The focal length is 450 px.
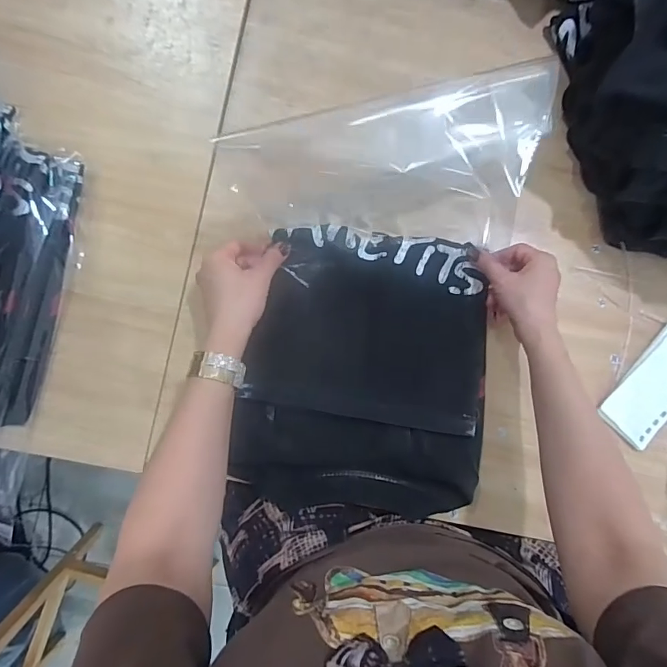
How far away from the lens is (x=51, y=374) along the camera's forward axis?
510mm

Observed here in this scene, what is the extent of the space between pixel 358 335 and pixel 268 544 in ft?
0.799

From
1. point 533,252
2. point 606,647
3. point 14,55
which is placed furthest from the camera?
point 14,55

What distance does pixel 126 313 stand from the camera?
51.3 cm

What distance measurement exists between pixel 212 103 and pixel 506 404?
1.582 feet

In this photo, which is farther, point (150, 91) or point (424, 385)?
point (150, 91)

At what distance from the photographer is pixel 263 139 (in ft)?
1.556

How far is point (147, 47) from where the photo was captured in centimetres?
55.8

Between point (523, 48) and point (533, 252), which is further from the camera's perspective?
point (523, 48)

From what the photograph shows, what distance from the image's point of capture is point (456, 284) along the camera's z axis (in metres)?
0.508

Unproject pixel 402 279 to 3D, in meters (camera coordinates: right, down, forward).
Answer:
(0.078, -0.058, 0.499)

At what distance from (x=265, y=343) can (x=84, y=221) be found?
0.797 feet

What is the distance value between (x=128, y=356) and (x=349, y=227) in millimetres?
278

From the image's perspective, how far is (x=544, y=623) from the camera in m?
0.239

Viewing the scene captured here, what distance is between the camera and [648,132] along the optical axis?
0.414 m

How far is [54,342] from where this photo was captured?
1.682 ft

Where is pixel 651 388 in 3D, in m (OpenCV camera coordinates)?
(0.373, 0.065, 0.501)

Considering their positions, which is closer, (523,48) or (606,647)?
(606,647)

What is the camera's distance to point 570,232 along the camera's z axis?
0.535 meters

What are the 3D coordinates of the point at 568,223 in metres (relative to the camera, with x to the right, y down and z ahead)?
(0.283, -0.130, 0.535)

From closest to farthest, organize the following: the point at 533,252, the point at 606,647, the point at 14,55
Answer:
the point at 606,647 → the point at 533,252 → the point at 14,55

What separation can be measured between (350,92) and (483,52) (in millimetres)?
164

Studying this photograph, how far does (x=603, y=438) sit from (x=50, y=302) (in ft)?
1.864
